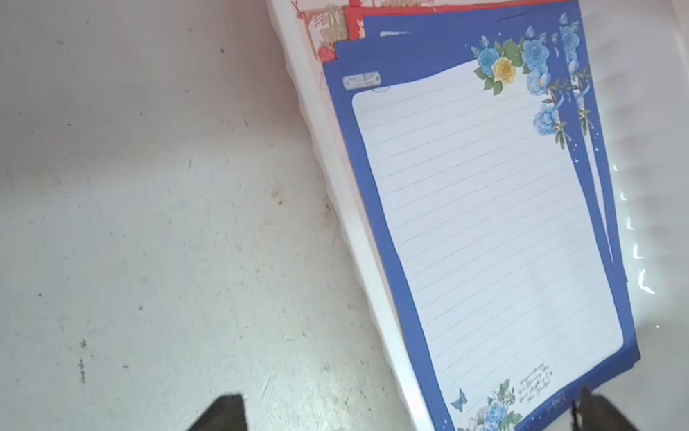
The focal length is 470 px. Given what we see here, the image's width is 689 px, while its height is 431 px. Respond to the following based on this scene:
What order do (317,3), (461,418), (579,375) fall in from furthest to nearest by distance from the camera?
(579,375)
(461,418)
(317,3)

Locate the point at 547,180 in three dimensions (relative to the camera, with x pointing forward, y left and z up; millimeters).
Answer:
(309, -144, 23)

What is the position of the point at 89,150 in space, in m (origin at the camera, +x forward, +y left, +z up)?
(0.234, 0.117, 0.030)

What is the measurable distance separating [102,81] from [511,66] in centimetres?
24.2

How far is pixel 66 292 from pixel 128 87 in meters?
0.09

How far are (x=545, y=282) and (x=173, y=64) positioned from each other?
26.0cm

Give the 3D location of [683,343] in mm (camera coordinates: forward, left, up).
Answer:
(323, -250, -88)

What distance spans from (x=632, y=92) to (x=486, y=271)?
175 mm

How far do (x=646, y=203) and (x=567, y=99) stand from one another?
0.327 feet

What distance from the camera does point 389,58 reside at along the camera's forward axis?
0.898ft

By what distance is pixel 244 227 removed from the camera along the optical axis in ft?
0.83

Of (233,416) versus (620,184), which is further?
(620,184)

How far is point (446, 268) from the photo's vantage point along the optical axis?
0.937 ft

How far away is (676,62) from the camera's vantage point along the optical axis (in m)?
0.29

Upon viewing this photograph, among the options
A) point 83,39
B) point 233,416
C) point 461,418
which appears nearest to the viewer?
point 233,416

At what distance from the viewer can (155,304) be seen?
0.24 m

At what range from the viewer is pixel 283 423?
0.26 m

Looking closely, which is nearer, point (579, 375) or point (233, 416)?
point (233, 416)

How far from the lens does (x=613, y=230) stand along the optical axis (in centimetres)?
32.6

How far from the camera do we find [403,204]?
278 millimetres

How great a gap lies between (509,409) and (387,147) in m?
0.17

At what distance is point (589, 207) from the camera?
32.0 cm

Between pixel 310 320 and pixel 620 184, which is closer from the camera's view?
pixel 310 320
